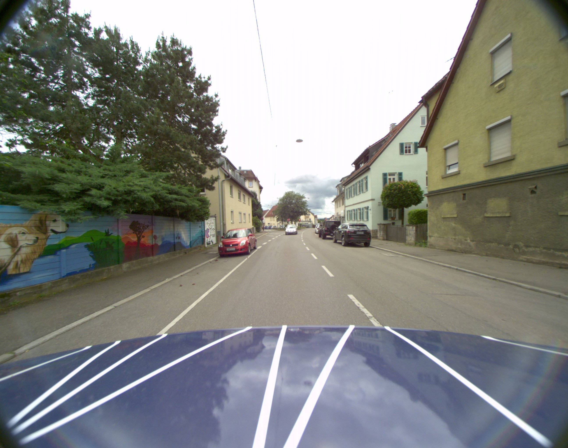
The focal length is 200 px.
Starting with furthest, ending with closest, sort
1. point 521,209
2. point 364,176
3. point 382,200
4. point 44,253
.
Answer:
point 364,176, point 382,200, point 521,209, point 44,253

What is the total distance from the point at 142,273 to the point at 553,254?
13.7m

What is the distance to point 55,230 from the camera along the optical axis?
5034 millimetres

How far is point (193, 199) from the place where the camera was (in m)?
9.47

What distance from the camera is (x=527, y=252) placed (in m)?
6.73

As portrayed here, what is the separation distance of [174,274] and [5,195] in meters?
4.56

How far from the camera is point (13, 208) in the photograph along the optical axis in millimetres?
4556

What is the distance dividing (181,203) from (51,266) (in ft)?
12.8

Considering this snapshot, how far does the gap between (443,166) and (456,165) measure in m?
0.56

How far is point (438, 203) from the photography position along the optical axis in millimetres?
10601

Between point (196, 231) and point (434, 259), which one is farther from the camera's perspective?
point (196, 231)

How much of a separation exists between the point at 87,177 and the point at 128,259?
306 cm

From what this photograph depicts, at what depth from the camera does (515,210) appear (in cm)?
710

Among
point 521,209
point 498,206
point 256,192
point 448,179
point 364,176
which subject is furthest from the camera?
point 256,192

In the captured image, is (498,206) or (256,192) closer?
(498,206)

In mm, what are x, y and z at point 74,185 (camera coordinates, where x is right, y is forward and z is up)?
(-5727, 5435, 1110)

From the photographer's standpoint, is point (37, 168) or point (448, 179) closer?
point (37, 168)

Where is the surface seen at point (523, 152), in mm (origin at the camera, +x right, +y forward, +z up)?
(8140, 6804, 2522)

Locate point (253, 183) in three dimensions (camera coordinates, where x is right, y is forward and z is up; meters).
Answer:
(-8.02, 50.37, 10.69)

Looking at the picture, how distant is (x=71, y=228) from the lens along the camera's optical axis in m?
4.91

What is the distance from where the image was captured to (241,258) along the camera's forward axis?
10811 mm

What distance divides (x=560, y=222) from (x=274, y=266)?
29.6ft

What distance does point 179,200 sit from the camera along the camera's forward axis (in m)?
7.74
